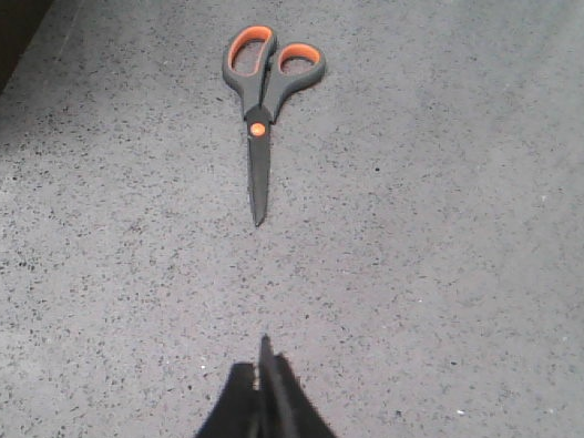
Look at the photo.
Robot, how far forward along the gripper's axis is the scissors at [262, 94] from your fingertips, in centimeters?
about 31.9 centimeters
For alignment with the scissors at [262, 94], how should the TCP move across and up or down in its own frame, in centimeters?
right 0.2 centimeters / up 3.9 centimeters
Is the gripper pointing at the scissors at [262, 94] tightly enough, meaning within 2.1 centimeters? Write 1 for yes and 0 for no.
0
